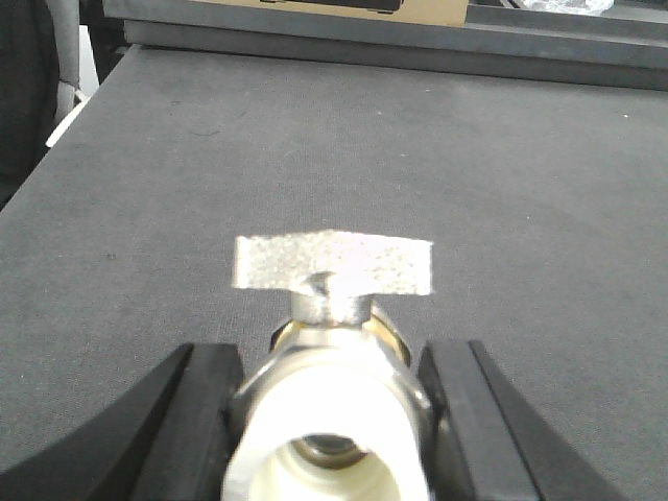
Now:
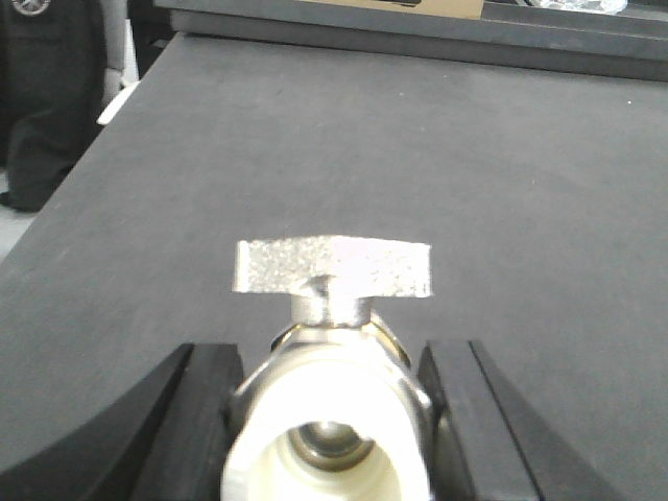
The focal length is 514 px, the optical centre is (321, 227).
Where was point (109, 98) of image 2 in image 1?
[61, 115]
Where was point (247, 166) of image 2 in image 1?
[202, 208]
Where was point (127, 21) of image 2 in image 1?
[83, 28]
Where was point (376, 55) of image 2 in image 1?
[352, 67]
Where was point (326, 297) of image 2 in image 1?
moved
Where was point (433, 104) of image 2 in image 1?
[414, 124]
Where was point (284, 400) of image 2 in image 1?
moved
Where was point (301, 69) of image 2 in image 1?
[268, 85]
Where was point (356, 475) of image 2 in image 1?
moved
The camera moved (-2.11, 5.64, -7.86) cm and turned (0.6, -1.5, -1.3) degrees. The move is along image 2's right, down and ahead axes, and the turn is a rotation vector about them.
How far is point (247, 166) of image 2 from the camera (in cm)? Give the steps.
Match in image 1: (202, 208)
Lens distortion: small
Corrected for the turn = (202, 208) rotated by (-0.6, 1.5, 1.3) degrees = (217, 211)
Parallax in y = 211 − 166 = 45 px
Pixels from centre = 211 − 227 = -16 px
Depth = (focal length × move down − pixels from centre × move ahead) ÷ parallax = (514 × 5.64 − (-16) × (-7.86)) ÷ 45 = (2898.96 − 125.76) ÷ 45 = 2773.2 ÷ 45 = 61.6 cm
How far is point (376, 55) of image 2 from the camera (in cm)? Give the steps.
Match in image 1: (352, 67)
Lens distortion: small
Corrected for the turn = (352, 67) rotated by (-0.6, 1.5, 1.3) degrees = (369, 73)
Parallax in y = 73 − 55 = 18 px
Pixels from centre = 73 − 227 = -154 px
Depth = (focal length × move down − pixels from centre × move ahead) ÷ parallax = (514 × 5.64 − (-154) × (-7.86)) ÷ 18 = (2898.96 − 1210.44) ÷ 18 = 1688.52 ÷ 18 = 93.8 cm
